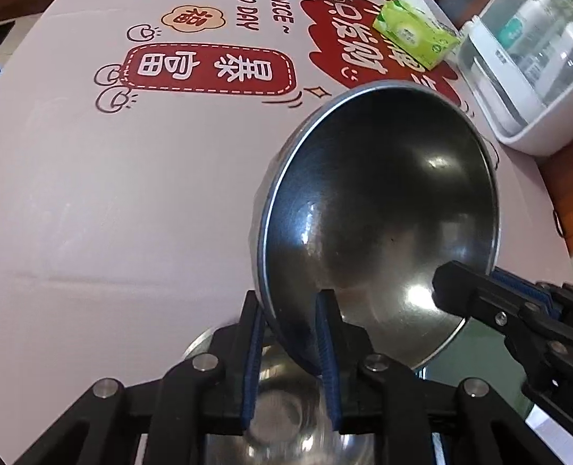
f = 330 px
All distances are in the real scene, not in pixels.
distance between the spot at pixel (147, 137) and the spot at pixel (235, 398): 27 cm
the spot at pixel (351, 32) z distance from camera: 45 cm
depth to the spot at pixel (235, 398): 7 cm
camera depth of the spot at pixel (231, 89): 33 cm
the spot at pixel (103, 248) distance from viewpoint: 23 cm
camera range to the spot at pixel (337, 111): 11 cm
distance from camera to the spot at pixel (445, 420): 6 cm
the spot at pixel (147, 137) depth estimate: 28 cm
